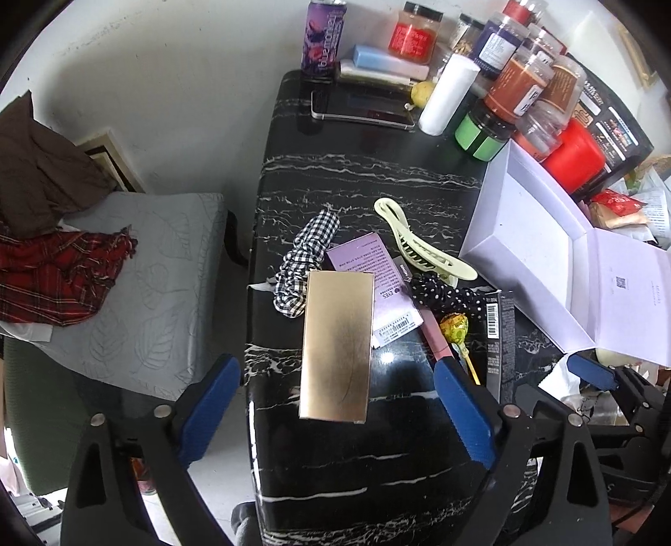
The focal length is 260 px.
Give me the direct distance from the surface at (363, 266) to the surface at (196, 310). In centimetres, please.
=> 40.1
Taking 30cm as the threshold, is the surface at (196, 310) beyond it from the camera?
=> Yes
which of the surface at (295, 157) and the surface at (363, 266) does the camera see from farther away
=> surface at (295, 157)
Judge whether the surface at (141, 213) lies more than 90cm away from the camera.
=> No
